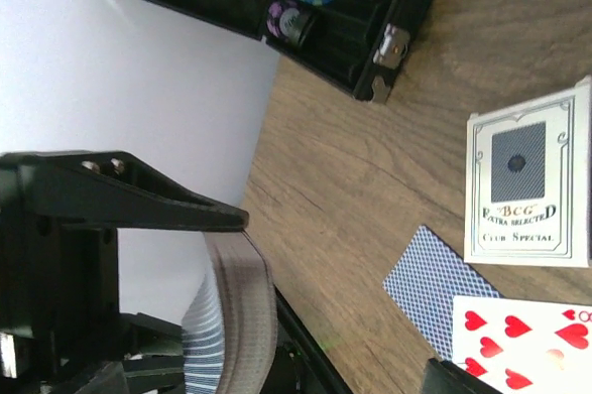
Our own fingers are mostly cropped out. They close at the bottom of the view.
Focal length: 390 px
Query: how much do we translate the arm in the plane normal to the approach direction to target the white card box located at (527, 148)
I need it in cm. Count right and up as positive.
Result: (13.7, 2.8)
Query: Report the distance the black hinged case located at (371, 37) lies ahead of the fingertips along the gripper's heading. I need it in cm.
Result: 26.4
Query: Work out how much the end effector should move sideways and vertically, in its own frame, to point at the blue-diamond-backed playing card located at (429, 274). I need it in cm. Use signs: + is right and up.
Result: (11.4, -7.1)
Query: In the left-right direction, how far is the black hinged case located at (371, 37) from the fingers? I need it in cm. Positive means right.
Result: 7.4
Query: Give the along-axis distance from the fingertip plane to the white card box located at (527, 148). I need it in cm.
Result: 14.1
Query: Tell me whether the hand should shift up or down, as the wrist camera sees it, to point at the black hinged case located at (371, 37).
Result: up
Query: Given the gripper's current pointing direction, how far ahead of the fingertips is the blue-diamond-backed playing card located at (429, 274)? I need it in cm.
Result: 17.8
